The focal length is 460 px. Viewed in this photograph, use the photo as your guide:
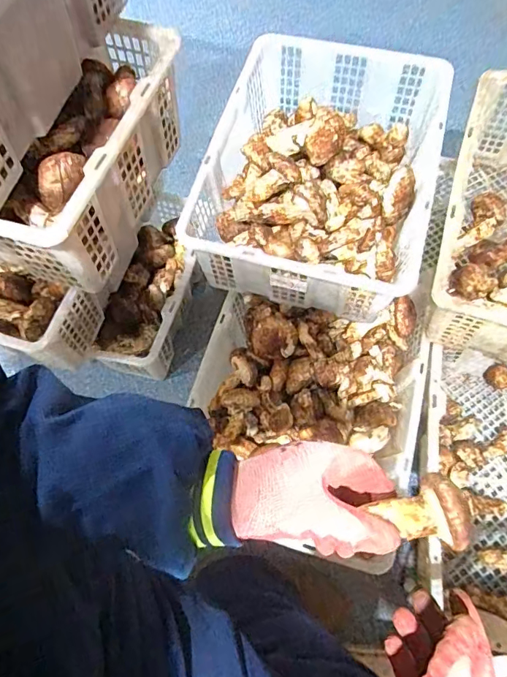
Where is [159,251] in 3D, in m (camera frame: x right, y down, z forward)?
(-0.176, -0.162, 0.870)

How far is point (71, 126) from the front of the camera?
0.603 metres

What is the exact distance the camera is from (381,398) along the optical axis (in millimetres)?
777

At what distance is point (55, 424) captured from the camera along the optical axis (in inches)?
11.58

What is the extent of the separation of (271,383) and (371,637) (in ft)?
1.376

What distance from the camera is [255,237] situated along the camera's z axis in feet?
2.436

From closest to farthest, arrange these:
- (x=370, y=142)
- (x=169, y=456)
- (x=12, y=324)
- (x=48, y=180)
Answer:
(x=169, y=456), (x=48, y=180), (x=12, y=324), (x=370, y=142)

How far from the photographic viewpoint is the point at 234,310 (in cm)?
82.5

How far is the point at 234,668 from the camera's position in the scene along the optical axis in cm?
37.6

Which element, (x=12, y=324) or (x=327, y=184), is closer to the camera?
(x=12, y=324)

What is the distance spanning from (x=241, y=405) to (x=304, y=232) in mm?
300

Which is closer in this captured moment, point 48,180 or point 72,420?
point 72,420

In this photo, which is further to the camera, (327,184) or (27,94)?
(327,184)

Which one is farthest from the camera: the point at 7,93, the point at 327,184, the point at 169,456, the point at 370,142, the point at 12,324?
the point at 370,142

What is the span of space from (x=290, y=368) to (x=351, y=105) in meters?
0.525

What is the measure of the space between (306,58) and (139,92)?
435 millimetres

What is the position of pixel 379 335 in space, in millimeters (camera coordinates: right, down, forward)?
(231, -6, 852)

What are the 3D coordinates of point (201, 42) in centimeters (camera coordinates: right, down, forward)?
(-14.5, -82.3, 129.4)

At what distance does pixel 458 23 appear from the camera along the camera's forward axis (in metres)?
1.361

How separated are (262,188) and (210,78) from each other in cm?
71.1

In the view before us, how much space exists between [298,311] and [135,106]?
41.8 centimetres

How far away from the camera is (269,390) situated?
0.788m

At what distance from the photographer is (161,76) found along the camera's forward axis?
57.4 centimetres
